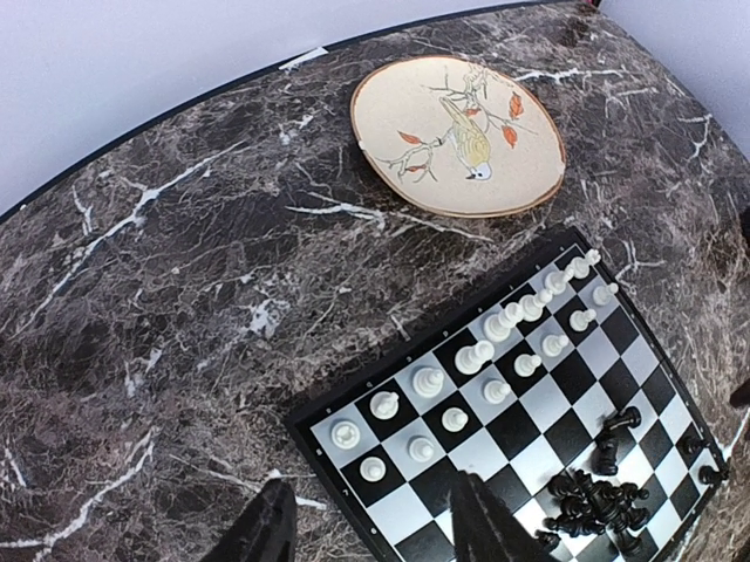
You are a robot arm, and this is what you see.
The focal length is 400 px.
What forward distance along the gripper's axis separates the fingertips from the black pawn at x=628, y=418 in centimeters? About 11.9 cm
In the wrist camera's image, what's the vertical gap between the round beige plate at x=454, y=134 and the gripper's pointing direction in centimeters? 7.1 cm up
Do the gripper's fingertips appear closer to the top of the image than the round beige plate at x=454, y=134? No
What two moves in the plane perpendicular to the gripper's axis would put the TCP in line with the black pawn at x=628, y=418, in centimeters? 19.2 cm to the right, 10.3 cm down
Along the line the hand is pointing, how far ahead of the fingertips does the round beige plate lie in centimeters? About 31.0 cm
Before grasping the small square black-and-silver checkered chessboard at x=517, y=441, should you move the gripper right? Yes
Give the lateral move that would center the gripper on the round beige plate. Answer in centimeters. 7.7 cm to the right
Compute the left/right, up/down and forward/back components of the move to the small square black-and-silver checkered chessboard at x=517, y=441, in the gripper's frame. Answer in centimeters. 10.1 cm to the right, 11.3 cm down, 12.0 cm forward
